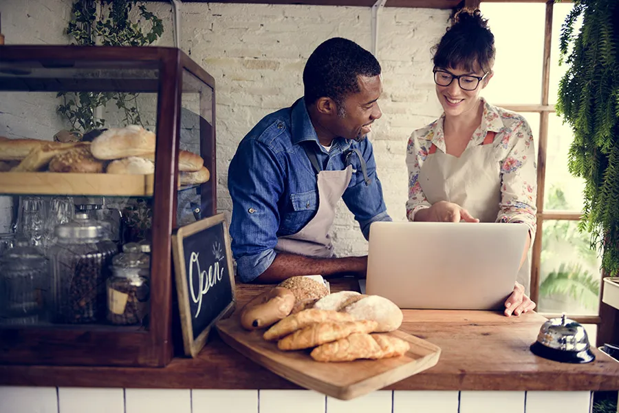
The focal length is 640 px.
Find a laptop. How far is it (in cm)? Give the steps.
Pixel: (445, 263)
Endpoints: (368, 266), (519, 261)
Apparent size = √((519 − 368)² + (266 − 261)²) = 151 px
Actual size ≈ 36.3 cm
Distance = focal length × actual size / apparent size = 640 × 36.3 / 151 = 153.9 cm
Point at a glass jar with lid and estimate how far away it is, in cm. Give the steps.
Pixel: (80, 269)
Endpoints: (78, 321), (83, 214)
Apparent size = √((83 − 78)² + (321 − 214)²) = 107 px
Actual size ≈ 22.0 cm
Distance = focal length × actual size / apparent size = 640 × 22.0 / 107 = 131.6 cm
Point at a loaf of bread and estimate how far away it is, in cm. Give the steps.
Pixel: (324, 334)
Endpoints: (277, 344), (377, 323)
Apparent size = √((377 − 277)² + (344 − 323)²) = 102 px
Actual size ≈ 19.7 cm
Distance = focal length × actual size / apparent size = 640 × 19.7 / 102 = 123.6 cm
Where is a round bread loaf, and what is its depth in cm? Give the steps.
Pixel: (123, 142)
Endpoints: (90, 147), (155, 138)
Apparent size = √((155 − 90)² + (147 − 138)²) = 66 px
Actual size ≈ 13.5 cm
Distance = focal length × actual size / apparent size = 640 × 13.5 / 66 = 130.9 cm
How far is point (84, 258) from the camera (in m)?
1.302
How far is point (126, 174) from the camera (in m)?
1.274
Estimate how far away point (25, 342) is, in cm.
127.3
